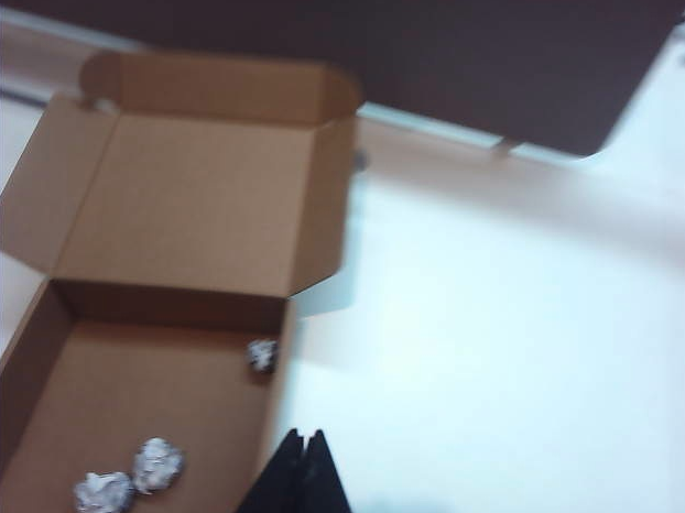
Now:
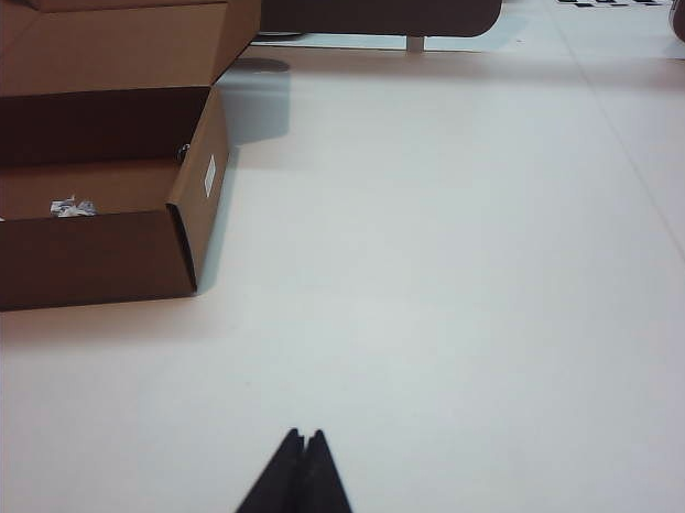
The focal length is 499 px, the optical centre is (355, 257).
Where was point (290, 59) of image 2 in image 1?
[370, 148]
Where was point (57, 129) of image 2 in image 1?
[138, 305]
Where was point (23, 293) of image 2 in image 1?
out of view
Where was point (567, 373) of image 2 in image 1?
out of view
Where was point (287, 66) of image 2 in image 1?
[367, 161]
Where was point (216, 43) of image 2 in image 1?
[296, 204]
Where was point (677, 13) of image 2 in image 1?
out of view
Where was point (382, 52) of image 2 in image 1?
[467, 147]
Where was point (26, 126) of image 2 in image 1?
[109, 300]
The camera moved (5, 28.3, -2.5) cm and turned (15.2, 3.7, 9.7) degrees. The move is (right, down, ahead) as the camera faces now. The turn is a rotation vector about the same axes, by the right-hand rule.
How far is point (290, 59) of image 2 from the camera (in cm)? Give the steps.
Match in image 1: (370, 148)
Lens distortion: small
With the camera's turn undone = (370, 148) rotated by (-15.2, -3.7, -9.7) degrees = (331, 283)
Shift in y = 283 - 59 = 224 px
Pixels from centre = 283 - 257 = 26 px
Depth = (focal length * move down - pixels from centre * move ahead) / shift = (499 * 28.3 - 26 * (-2.5)) / 224 = (14121.7 - (-65)) / 224 = 14186.7 / 224 = 63.3 cm
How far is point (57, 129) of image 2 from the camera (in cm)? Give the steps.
Match in image 1: (138, 305)
Lens distortion: small
With the camera's turn undone = (138, 305) rotated by (-15.2, -3.7, -9.7) degrees = (105, 493)
Shift in y = 493 - 129 = 364 px
Pixels from centre = 493 - 257 = 236 px
Depth = (focal length * move down - pixels from centre * move ahead) / shift = (499 * 28.3 - 236 * (-2.5)) / 364 = (14121.7 - (-590)) / 364 = 14711.7 / 364 = 40.4 cm
